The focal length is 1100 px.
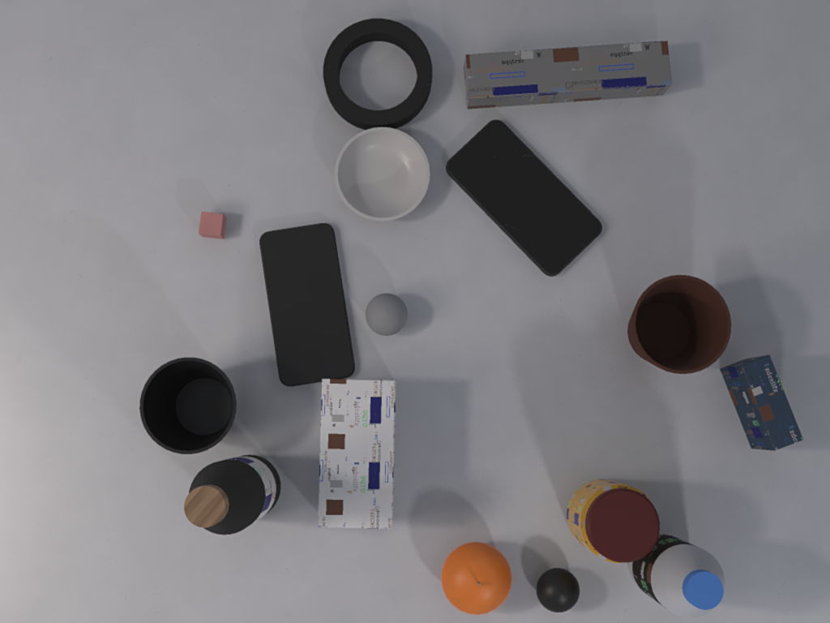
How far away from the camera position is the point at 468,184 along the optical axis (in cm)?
105.2

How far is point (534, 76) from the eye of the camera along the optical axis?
1.033 metres

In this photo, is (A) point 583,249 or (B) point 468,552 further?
(A) point 583,249

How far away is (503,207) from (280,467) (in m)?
0.325

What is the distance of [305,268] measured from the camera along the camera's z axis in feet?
3.419

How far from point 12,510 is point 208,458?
0.189 m

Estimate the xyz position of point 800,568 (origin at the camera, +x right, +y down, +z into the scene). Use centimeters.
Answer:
(36.2, 24.1, 102.8)

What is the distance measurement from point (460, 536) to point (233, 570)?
21.4cm

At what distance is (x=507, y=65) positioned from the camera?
40.69 inches

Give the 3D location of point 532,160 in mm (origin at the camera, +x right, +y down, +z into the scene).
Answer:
(113, -145, 1054)

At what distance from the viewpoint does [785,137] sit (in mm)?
1068

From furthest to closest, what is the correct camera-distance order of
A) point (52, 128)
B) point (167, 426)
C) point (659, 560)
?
point (52, 128), point (167, 426), point (659, 560)

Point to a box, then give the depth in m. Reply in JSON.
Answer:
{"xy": [566, 75], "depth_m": 1.033}

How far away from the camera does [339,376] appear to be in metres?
1.033

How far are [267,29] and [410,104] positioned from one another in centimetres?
16.3

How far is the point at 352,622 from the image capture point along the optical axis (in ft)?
3.343

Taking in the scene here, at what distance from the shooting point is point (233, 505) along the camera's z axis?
84.0 centimetres
